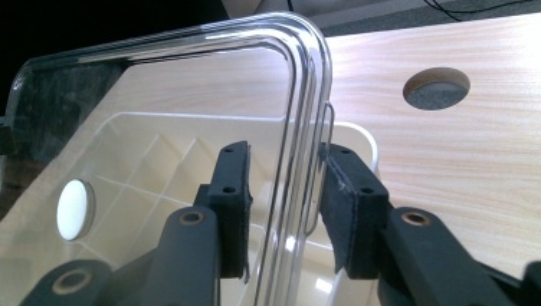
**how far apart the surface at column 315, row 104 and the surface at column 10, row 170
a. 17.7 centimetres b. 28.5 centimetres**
b. 28.5 centimetres

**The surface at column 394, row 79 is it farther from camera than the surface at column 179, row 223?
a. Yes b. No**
a. Yes

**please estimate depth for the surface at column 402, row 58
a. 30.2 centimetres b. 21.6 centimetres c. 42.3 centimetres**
a. 30.2 centimetres

